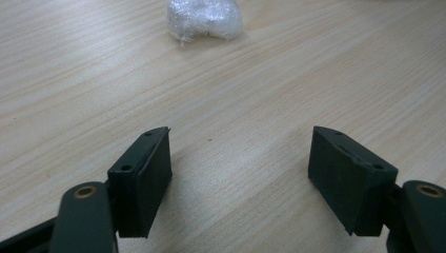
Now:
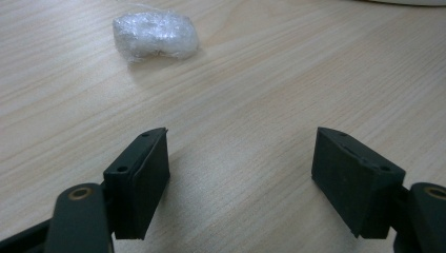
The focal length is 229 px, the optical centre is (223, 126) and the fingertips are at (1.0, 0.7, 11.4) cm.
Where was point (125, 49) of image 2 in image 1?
[179, 28]
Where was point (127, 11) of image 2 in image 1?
out of view
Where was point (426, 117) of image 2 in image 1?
out of view
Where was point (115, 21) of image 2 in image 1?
[170, 2]
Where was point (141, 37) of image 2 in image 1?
[194, 17]
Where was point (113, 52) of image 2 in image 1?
[163, 32]
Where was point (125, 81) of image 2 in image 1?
[176, 60]
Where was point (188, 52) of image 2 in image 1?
[235, 33]
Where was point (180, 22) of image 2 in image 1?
[229, 4]
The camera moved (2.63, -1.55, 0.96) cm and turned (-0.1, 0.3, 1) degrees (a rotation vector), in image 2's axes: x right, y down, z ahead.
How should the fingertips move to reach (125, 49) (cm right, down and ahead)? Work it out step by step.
Same point in image 1: (179, 28)
Lens distortion: small
With the camera's turn undone = (179, 28) rotated by (0.1, -0.3, -1) degrees = (176, 28)
Parallax in x = 176 - 125 = 51 px
Pixels from centre = 176 - 223 = -47 px
Depth = (focal length * move right - pixels from centre * move ahead) / parallax = (229 * 2.63 - (-47) * 0.96) / 51 = (602.27 - (-45.12)) / 51 = 647.39 / 51 = 12.7 cm
Right of the camera = (x - centre x) * depth / focal length = (125 - 223) * 12.7 / 229 = -5.4 cm
Down from the camera = (y - centre y) * depth / focal length = (49 - 126) * 12.7 / 229 = -4.3 cm
From the fingertips = (right, down, depth) - fingertips = (-5.4, -4.3, 12.7) - (1.0, 0.7, 11.4) = (-6.4, -5.0, 1.3) cm
Would the fingertips close on that exact spot? no
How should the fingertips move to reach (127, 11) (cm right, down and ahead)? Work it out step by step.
Same point in image 1: out of view, so can't triangulate
Depth ≈ 16.8 cm
Right of the camera ≈ -7.1 cm
Down from the camera ≈ -8.6 cm
From the fingertips = (right, down, depth) - fingertips = (-7.1, -8.6, 16.8) - (1.0, 0.7, 11.4) = (-8.1, -9.3, 5.4) cm
Would the fingertips close on that exact spot? no
